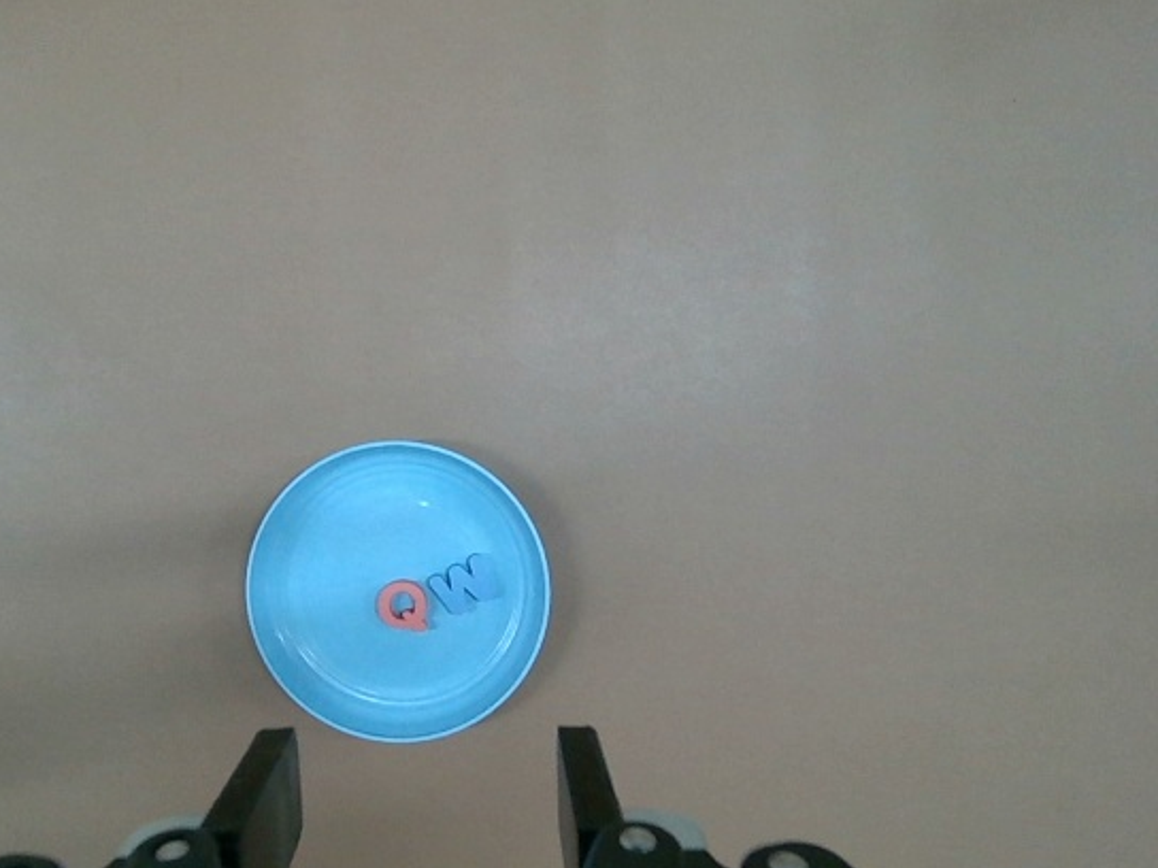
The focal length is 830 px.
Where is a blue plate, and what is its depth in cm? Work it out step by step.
Location: (399, 592)
Edge pixels: (290, 483), (505, 699)
Span in pixels = √((505 − 290)² + (699 − 483)²) = 305 px
Physical span ≈ 19.8 cm
Depth = focal length × physical span / span in pixels = 830 × 19.8 / 305 = 53.9 cm
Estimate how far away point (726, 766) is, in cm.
55.6
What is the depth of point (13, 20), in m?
0.54
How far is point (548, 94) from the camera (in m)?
0.53
